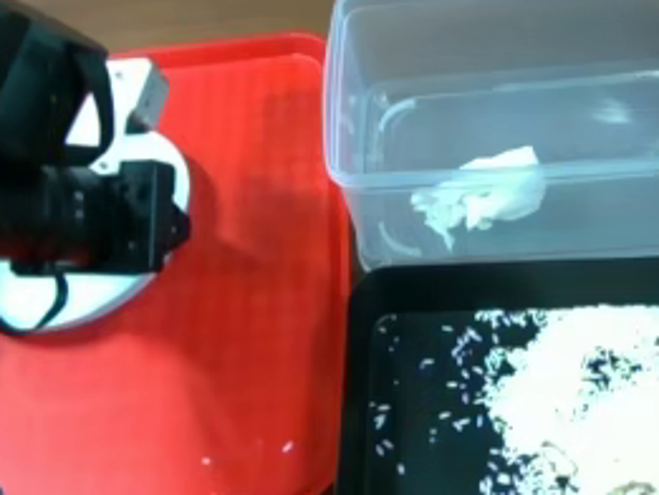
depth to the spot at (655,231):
50.3 cm
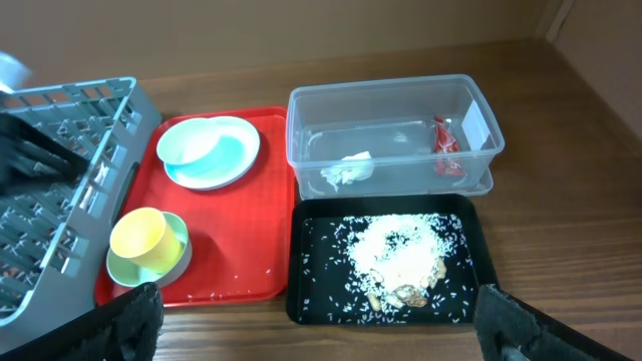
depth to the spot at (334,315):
43.2 cm
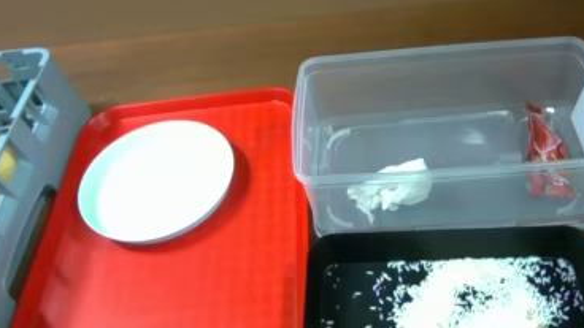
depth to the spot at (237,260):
53.8 cm
